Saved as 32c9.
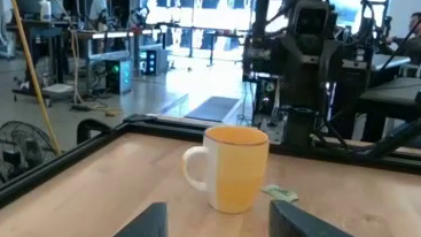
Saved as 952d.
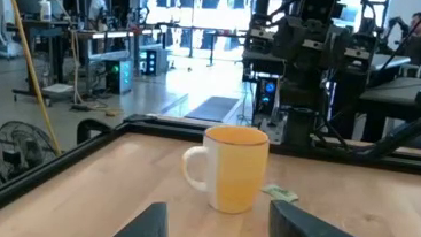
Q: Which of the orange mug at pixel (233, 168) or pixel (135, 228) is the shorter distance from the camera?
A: pixel (135, 228)
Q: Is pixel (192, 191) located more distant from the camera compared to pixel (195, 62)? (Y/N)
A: N.
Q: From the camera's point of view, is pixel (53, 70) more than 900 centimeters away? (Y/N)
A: N.
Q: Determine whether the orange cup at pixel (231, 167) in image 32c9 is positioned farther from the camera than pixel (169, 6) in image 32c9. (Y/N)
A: N.
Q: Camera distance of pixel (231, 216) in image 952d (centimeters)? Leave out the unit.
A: 48.8
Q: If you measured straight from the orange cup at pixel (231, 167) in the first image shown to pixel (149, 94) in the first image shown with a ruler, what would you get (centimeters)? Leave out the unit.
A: 456.0
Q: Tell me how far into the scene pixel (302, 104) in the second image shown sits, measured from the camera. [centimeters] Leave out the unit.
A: 72.1
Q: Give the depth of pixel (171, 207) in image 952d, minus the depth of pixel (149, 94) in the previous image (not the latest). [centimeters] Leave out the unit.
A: -443.6
